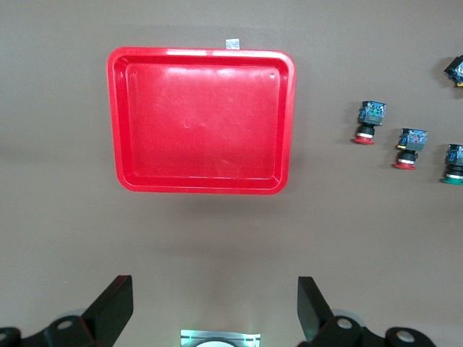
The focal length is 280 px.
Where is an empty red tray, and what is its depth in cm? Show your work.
Location: (201, 119)
Opposite edges: (111, 118), (292, 123)
Span in the image = √((292 − 111)² + (123 − 118)²) = 181 px
True span ≈ 32.8 cm
Distance from the camera = focal length × true span ÷ span in the image = 280 × 32.8 ÷ 181 = 50.7 cm
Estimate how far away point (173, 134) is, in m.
0.544
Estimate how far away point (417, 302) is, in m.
0.652
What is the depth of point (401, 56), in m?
0.507
